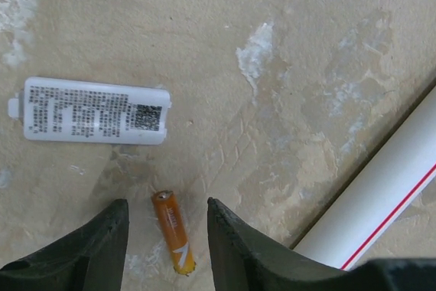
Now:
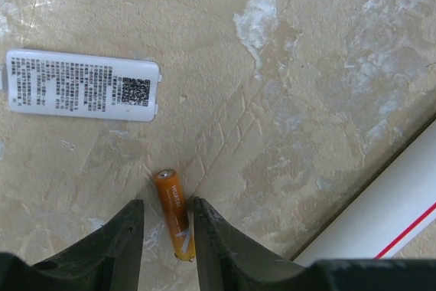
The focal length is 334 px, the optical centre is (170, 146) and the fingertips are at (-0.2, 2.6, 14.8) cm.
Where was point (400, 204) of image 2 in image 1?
[369, 208]
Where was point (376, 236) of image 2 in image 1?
[350, 237]
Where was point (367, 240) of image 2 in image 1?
[342, 241]
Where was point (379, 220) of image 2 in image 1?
[352, 223]
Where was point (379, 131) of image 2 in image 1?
[348, 147]
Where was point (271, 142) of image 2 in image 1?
[263, 160]
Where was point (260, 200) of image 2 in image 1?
[253, 211]
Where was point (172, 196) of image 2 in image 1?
[168, 217]
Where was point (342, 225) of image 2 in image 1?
[321, 229]
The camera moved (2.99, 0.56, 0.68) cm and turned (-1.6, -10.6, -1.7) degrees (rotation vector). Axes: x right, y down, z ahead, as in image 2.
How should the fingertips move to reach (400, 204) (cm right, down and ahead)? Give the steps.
Same point in image 1: (369, 208)
Lens distortion: small
With the camera's turn undone = (369, 208) rotated by (1.6, 10.6, 1.7) degrees = (461, 214)
Shift in x = 461 - 400 = 61 px
Pixels from centre = 461 - 170 = 291 px
Depth = (focal length · move right - pixels from centre · move ahead) / shift = (334 · 2.99 - 291 · 0.68) / 61 = (998.66 - 197.88) / 61 = 800.78 / 61 = 13.1 cm
Right of the camera = (x - centre x) · depth / focal length = (400 - 170) · 13.1 / 334 = 9.0 cm
Down from the camera = (y - centre y) · depth / focal length = (204 - 146) · 13.1 / 334 = 2.3 cm
Offset = (right, down, depth) - fingertips = (9.0, 2.3, 13.1) - (-0.2, 2.6, 14.8) = (9.2, -0.3, -1.7) cm
Would the fingertips close on that exact spot? no
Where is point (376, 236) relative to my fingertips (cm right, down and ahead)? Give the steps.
Same point in image 1: (350, 237)
Lens distortion: small
With the camera's turn undone = (350, 237) rotated by (1.6, 10.6, 1.7) degrees = (435, 245)
Shift in x = 435 - 376 = 59 px
Pixels from centre = 435 - 170 = 265 px
Depth = (focal length · move right - pixels from centre · move ahead) / shift = (334 · 2.99 - 265 · 0.68) / 59 = (998.66 - 180.2) / 59 = 818.46 / 59 = 13.9 cm
Right of the camera = (x - centre x) · depth / focal length = (376 - 170) · 13.9 / 334 = 8.6 cm
Down from the camera = (y - centre y) · depth / focal length = (236 - 146) · 13.9 / 334 = 3.7 cm
Offset = (right, down, depth) - fingertips = (8.6, 3.7, 13.9) - (-0.2, 2.6, 14.8) = (8.8, 1.1, -0.9) cm
Would the fingertips close on that exact spot? no
